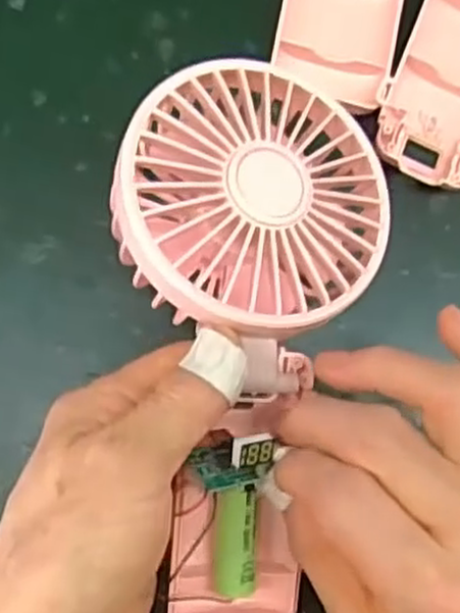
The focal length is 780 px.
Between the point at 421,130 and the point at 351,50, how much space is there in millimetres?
41

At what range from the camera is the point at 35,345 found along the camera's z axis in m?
0.29

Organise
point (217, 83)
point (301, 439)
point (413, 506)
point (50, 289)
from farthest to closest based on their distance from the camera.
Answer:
point (50, 289) → point (217, 83) → point (301, 439) → point (413, 506)

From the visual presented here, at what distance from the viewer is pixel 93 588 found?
194mm

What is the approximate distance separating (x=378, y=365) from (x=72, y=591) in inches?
4.05

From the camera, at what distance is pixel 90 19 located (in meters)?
0.32

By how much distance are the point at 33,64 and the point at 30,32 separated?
13 millimetres

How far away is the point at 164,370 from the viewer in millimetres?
240

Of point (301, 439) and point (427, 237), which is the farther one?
point (427, 237)

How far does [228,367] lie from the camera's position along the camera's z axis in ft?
0.76

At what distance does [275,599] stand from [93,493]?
97mm

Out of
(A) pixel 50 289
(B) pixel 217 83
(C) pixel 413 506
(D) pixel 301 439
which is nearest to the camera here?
(C) pixel 413 506

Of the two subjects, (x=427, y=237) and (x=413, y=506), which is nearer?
(x=413, y=506)

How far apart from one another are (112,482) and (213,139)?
0.11 metres

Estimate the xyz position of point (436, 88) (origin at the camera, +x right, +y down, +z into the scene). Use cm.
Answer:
(8.2, -8.6, 31.5)

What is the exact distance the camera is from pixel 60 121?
1.008ft

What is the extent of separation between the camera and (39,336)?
291mm

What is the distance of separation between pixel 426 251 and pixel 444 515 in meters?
0.13

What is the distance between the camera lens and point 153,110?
0.25 m

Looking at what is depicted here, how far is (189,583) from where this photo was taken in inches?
10.18

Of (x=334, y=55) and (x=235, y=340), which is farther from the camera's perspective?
(x=334, y=55)

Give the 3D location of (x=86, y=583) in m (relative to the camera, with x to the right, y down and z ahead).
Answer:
(-0.036, 0.069, 0.193)

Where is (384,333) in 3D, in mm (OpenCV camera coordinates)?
(60, 10, 302)
